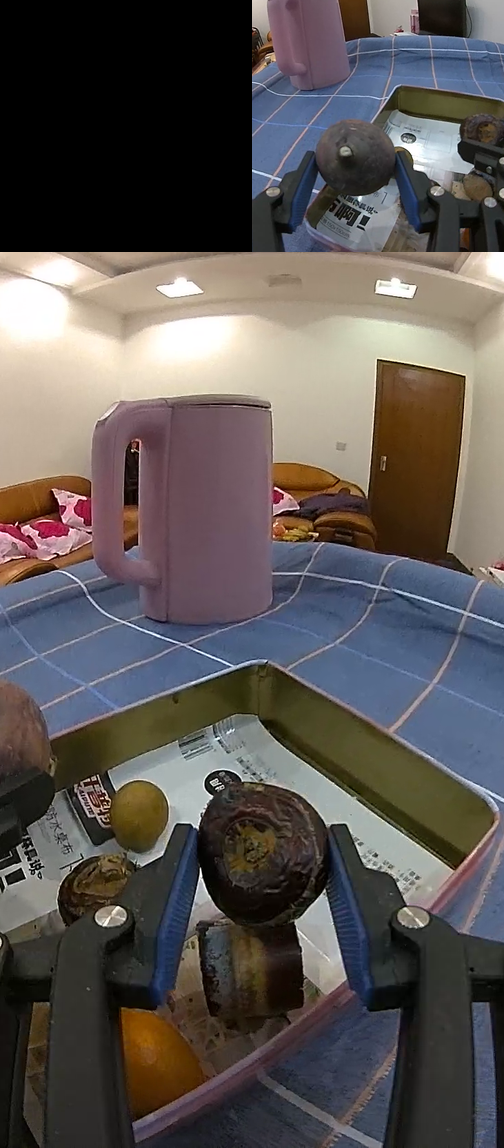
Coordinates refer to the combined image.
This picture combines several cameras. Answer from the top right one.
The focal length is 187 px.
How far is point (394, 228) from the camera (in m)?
0.12
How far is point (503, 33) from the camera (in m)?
1.00
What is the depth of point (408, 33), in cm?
212.0
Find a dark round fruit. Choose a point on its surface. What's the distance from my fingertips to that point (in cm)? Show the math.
Where the fingertips would meet: pixel (354, 157), depth ≈ 13.1 cm
Dark round fruit: pixel (355, 159), depth ≈ 9.3 cm
Ahead = object depth - fingertip depth = 9.3 - 13.1 = -3.8 cm
Right of the fingertips ≈ 0.0 cm
Down from the fingertips ≈ -0.9 cm
Straight-line distance = √(ahead² + right² + down²) = √((-3.8)² + 0.0² + (-0.9)²) = 3.9 cm
